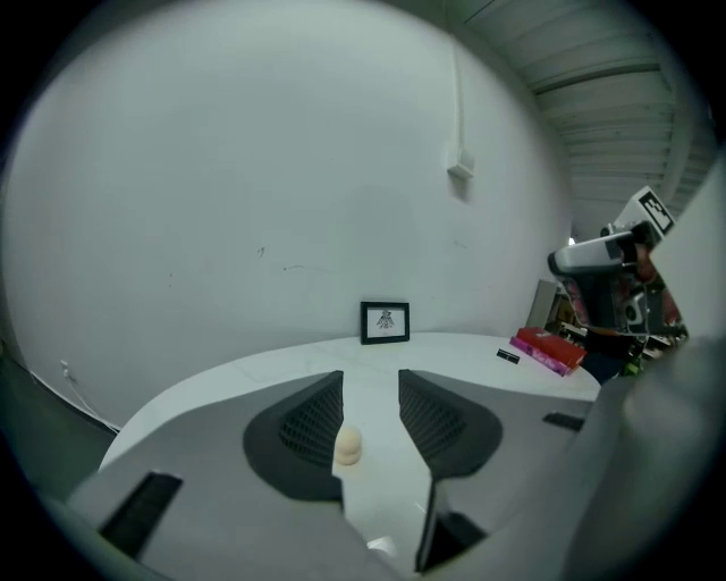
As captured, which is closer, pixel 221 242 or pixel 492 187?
pixel 221 242

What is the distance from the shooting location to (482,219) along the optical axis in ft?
1.81

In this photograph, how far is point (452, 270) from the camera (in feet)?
1.80

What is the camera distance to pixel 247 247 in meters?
0.34

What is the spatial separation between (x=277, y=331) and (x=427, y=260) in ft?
1.53

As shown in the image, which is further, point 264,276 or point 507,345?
point 507,345

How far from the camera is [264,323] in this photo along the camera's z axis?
0.38 m

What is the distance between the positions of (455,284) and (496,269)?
274mm

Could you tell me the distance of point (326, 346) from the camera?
1.337 ft

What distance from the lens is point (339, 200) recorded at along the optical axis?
0.38m

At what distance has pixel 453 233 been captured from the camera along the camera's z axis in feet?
1.69

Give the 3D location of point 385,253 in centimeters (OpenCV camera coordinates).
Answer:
(5.2, -9.5, 45.2)

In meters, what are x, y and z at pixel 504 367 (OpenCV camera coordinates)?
(0.392, 0.221, 0.383)

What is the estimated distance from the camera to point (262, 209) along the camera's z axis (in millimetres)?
326

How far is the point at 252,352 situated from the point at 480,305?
838 mm

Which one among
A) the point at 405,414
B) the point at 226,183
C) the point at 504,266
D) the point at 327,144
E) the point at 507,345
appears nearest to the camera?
the point at 405,414

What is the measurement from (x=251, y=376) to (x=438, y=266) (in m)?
0.57

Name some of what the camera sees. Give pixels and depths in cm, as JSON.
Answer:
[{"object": "wall", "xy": [285, 171], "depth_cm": 32.0}]
